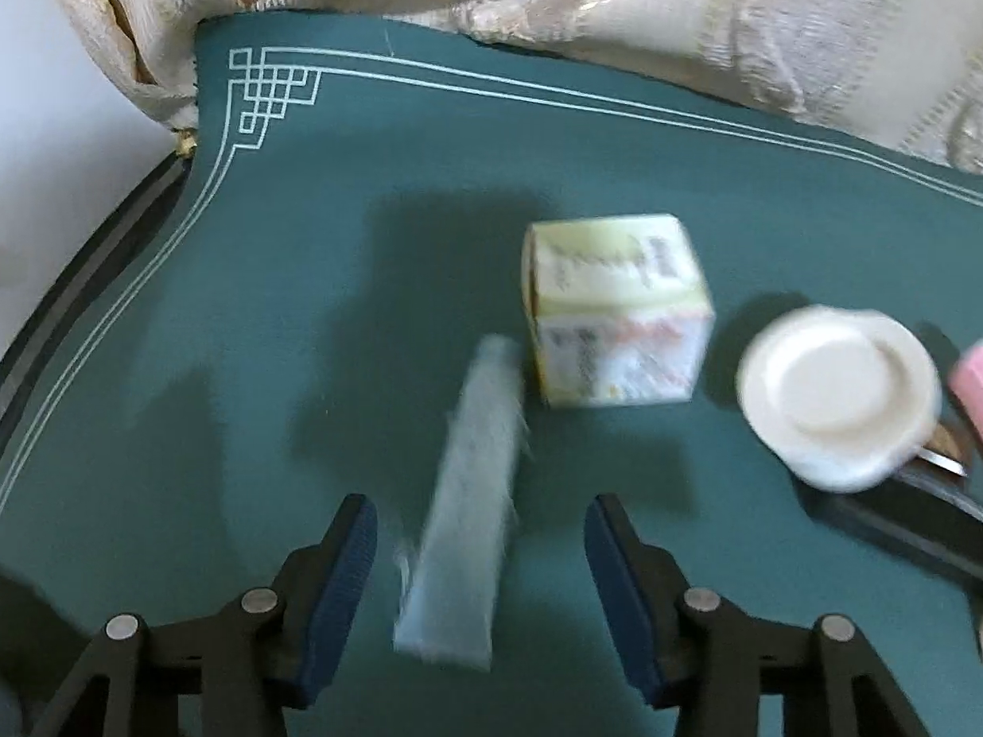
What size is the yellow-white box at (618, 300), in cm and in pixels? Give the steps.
Real size: about 6.1 cm
Opposite edges: (612, 218), (626, 403)
Size in pixels = sqrt((626 - 612)^2 + (403 - 218)^2) = 186 px
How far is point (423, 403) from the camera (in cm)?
17.7
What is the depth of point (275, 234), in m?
0.261
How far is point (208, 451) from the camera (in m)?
0.186
